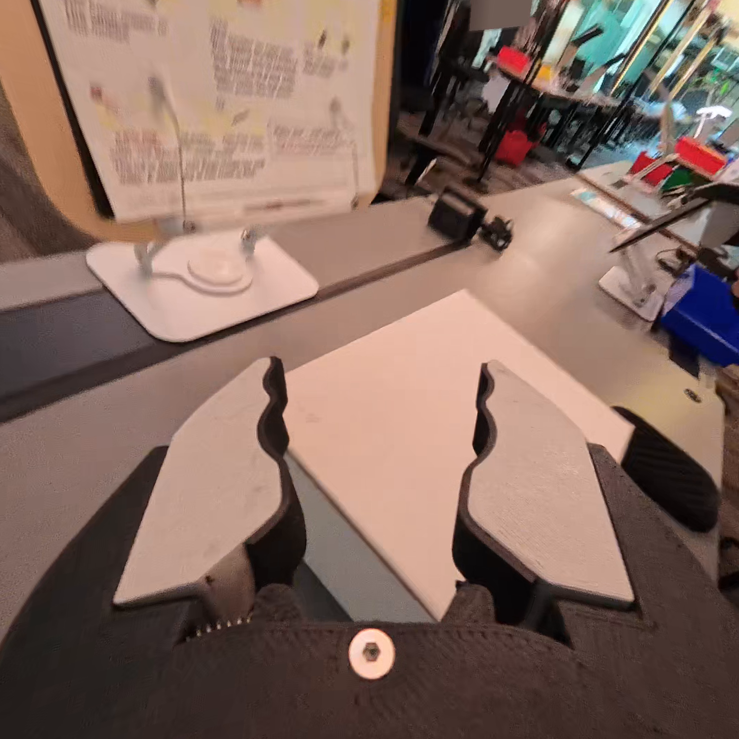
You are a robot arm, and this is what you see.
Who is nearer to the camera, the white box at [401, 405] or the white stand at [203, 286]? The white box.
I'd like the distance from the camera to the dark strip at [25, 360]. Measure in cm. 33.7 cm.
Work out how far the spot at pixel [174, 110] is from the camera's viewpoint. Measure in cm. 28.3 cm.
